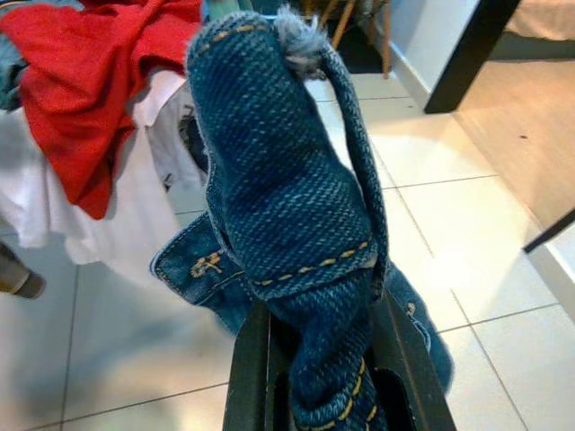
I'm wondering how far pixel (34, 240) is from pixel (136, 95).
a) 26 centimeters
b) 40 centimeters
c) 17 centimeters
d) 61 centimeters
a)
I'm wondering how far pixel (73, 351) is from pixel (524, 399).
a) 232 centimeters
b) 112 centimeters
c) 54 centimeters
b)
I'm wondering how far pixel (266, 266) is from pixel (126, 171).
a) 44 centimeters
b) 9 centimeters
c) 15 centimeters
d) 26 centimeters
a)
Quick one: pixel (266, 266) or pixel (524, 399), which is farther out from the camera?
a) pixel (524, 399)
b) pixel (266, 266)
a)
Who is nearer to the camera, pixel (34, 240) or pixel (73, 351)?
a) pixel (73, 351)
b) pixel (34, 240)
b)
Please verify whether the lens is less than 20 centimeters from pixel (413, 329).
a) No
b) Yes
b)
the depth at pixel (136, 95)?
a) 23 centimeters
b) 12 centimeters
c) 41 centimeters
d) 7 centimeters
c)
